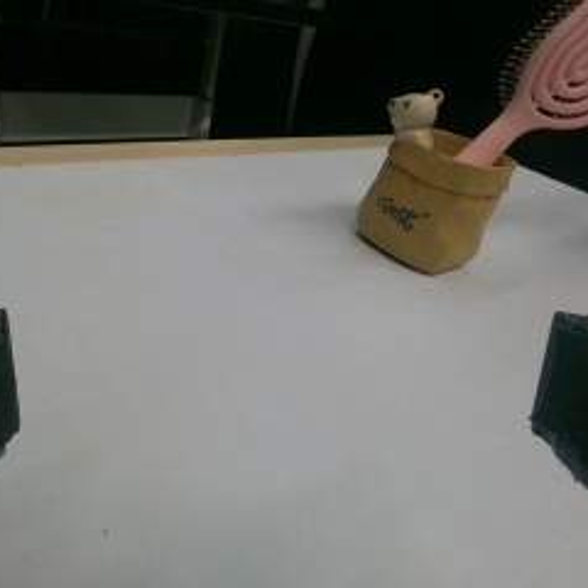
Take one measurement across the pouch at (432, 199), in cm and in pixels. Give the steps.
Real span ≈ 7.5 cm
Edges: (379, 174), (485, 224)
Span in pixels = sqrt((485 - 379)^2 + (224 - 174)^2) = 117 px
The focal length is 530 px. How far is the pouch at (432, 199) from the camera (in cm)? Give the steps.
Depth = focal length * real span / span in pixels = 530 * 7.5 / 117 = 34.0 cm
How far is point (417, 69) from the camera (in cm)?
129.5
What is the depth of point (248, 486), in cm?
18.8
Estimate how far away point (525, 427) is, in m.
0.243
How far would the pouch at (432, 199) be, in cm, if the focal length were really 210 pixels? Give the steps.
Depth = focal length * real span / span in pixels = 210 * 7.5 / 117 = 13.5 cm
